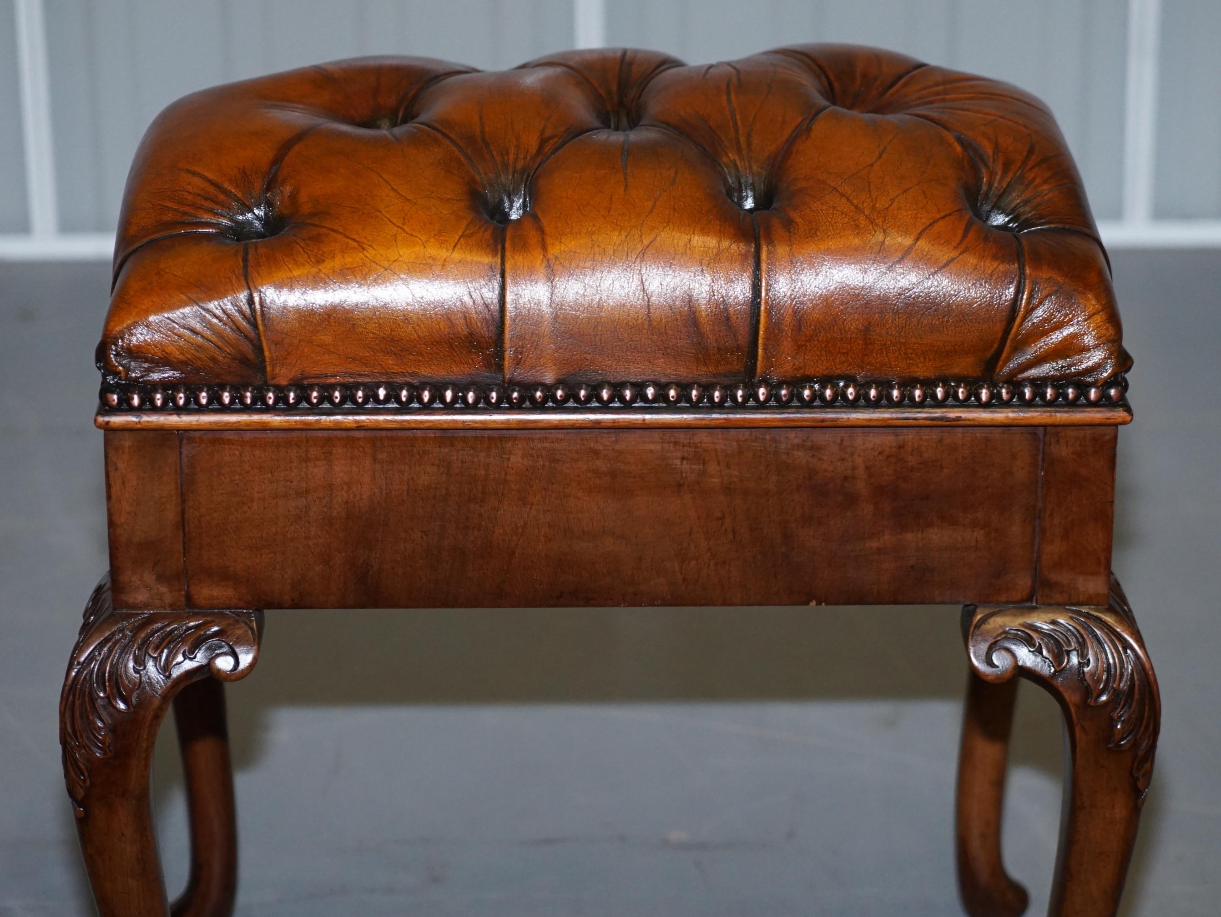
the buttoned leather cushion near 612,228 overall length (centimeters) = 48
